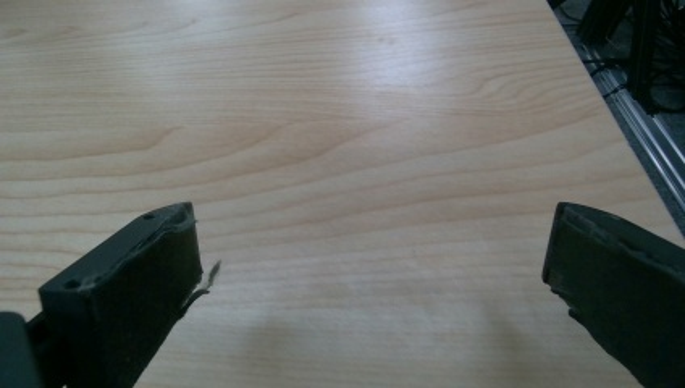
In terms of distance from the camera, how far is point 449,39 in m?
0.194

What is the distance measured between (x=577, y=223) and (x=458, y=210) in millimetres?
58

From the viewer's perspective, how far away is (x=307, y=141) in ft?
0.519

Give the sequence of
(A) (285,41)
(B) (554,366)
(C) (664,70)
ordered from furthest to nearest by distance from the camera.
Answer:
(C) (664,70), (A) (285,41), (B) (554,366)

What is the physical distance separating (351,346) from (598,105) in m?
0.153

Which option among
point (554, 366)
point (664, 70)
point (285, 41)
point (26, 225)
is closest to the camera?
point (554, 366)

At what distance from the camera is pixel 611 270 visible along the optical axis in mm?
68

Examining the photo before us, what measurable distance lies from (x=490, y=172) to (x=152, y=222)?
123 millimetres

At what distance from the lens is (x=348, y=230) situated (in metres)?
0.132

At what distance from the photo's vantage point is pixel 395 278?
0.121 m

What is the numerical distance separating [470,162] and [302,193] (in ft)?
0.232

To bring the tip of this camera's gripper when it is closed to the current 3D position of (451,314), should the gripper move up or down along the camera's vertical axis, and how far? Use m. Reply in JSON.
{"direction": "down", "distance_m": 0.033}

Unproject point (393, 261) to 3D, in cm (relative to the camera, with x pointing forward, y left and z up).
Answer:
(12.4, -1.8, -2.4)

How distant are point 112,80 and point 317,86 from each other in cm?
11.7

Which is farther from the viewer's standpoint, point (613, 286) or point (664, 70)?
point (664, 70)

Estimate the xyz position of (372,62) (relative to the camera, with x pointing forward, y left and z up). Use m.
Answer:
(0.187, -0.016, 0.070)

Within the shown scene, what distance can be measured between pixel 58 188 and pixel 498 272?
0.601 feet

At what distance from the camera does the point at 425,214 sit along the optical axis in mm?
134

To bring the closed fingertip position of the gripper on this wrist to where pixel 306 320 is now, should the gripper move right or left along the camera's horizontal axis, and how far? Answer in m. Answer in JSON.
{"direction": "left", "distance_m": 0.021}

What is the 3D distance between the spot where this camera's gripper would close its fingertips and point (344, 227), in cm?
2.3

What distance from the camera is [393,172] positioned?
146 millimetres

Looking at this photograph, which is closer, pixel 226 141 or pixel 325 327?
pixel 325 327

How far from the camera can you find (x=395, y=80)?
17.8 cm

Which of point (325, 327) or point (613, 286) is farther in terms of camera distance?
point (325, 327)

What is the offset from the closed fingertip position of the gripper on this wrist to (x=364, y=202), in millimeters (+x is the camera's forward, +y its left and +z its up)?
(26, 0, 3)

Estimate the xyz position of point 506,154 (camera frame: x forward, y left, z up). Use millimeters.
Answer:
(147, -69, 16)

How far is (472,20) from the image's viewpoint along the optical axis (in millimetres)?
203
